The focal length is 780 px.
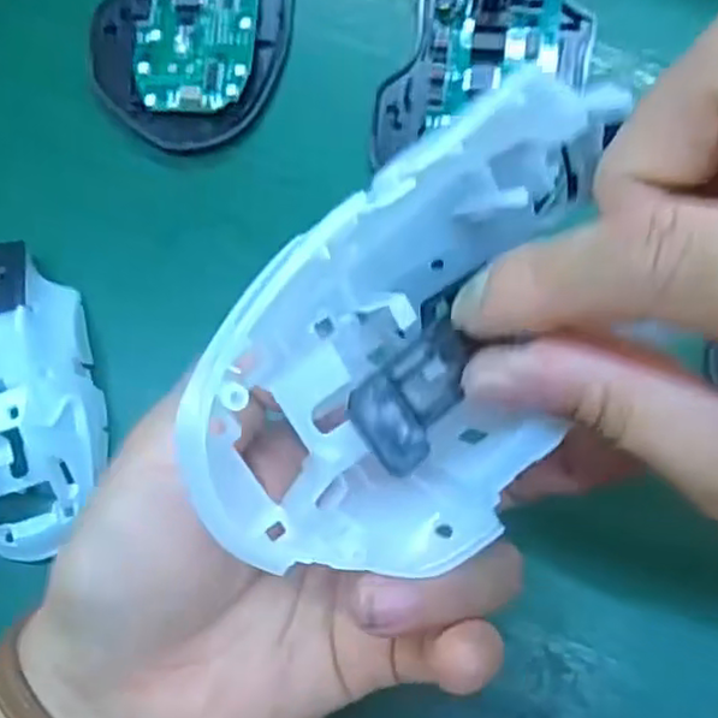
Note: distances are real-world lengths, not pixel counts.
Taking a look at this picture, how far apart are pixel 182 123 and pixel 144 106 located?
0.049 ft

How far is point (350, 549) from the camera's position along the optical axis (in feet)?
0.485

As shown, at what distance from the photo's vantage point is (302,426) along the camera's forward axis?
0.496ft

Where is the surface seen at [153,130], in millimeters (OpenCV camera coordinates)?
(-80, -83, 325)

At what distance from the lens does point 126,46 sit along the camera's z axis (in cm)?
33.3

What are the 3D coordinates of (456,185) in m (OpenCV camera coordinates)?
(0.020, -0.033, 0.173)

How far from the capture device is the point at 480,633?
0.155m

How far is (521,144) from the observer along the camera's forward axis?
0.171 m

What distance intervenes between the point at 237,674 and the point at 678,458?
0.107 metres

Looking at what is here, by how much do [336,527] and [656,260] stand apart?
0.075m

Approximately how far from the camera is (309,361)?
0.500ft

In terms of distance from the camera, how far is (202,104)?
0.320m

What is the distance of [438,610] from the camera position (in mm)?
152

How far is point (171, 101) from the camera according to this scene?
0.321 metres

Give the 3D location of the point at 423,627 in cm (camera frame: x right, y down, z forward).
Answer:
(1.3, 5.5, 15.1)
